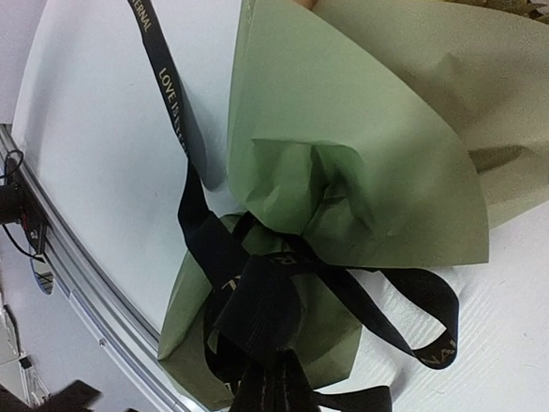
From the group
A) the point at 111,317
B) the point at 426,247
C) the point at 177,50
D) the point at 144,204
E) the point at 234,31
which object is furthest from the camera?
the point at 111,317

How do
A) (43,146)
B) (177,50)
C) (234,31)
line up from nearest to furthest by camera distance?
(234,31) → (177,50) → (43,146)

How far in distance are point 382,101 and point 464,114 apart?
49 millimetres

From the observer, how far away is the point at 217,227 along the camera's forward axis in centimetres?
17.3

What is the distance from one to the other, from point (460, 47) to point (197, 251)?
15.9 centimetres

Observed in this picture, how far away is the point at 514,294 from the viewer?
0.523ft

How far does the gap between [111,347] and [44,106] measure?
36.3 cm

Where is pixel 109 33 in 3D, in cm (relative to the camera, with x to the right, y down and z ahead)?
(-18.9, -19.7, 29.9)

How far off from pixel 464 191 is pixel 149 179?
0.265 metres

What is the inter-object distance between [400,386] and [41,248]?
0.490 m

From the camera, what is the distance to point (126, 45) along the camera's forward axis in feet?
0.938

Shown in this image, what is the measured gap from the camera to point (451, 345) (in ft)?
0.489

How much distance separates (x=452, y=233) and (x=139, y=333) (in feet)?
1.072

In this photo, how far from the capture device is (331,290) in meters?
0.164

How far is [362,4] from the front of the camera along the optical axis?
0.130 m

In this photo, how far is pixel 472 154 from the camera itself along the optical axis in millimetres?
125

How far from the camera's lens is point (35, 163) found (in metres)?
0.420

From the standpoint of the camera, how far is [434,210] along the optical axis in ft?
0.333

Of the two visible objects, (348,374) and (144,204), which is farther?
(144,204)

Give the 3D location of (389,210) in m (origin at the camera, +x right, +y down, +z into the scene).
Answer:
(0.044, 0.002, 0.120)

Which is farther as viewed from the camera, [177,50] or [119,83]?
[119,83]

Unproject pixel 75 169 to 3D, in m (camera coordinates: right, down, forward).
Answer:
(-0.250, -0.046, 0.352)

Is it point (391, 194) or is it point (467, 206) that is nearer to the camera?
point (467, 206)
